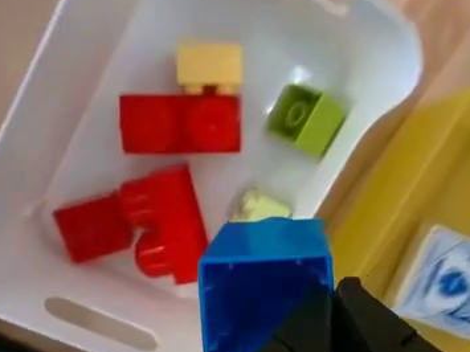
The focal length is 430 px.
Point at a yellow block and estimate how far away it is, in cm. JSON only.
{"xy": [209, 66], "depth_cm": 21.1}
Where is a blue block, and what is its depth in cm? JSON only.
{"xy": [264, 298], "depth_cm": 10.9}
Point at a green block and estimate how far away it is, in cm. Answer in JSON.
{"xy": [306, 119], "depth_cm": 23.0}
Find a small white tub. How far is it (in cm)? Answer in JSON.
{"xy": [16, 179], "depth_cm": 20.8}
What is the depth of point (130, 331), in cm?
24.8
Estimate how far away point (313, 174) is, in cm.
24.9
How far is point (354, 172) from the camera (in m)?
0.28
